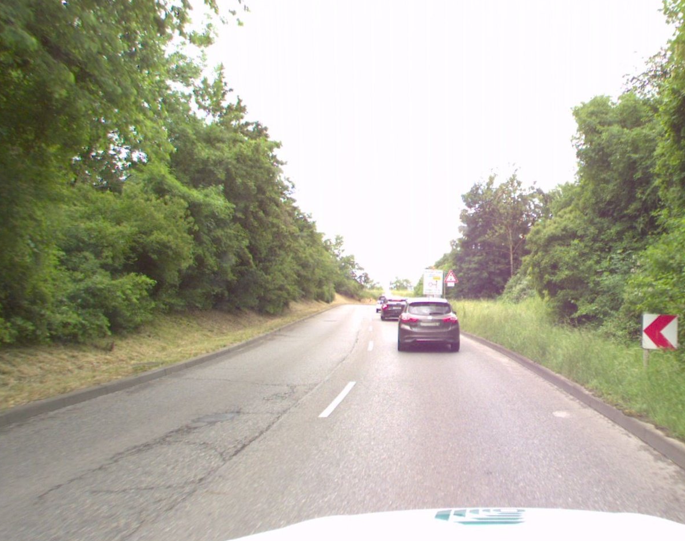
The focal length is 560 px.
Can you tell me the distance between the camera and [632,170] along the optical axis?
15940mm

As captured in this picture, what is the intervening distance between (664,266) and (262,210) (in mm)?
17154

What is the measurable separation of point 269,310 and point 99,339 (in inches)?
667

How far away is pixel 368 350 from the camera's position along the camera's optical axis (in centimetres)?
1625

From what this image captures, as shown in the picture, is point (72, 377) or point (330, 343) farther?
point (330, 343)

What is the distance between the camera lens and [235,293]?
1017 inches

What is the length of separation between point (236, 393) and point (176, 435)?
271cm

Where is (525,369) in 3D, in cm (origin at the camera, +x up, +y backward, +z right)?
(-210, -1135, 394)

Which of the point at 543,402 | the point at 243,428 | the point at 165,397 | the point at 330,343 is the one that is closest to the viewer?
the point at 243,428

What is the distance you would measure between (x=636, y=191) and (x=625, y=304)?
4600mm

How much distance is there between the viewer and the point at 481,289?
56498mm

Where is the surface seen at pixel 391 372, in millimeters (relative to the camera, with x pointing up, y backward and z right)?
(-2056, -11412, 1060)

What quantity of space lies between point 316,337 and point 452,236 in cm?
4848

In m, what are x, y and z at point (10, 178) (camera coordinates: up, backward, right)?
(1.36, -10.13, -4.90)

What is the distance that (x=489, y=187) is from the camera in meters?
53.0

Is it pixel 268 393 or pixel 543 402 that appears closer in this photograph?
pixel 543 402

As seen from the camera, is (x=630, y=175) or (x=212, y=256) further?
(x=212, y=256)

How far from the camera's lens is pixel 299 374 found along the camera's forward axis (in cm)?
1133

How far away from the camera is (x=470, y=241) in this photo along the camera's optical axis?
53.6 metres

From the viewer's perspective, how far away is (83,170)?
11007 millimetres

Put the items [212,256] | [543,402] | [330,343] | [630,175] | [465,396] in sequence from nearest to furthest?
[543,402], [465,396], [630,175], [330,343], [212,256]

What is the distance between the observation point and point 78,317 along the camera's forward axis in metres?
13.0

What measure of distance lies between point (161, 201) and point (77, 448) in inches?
546
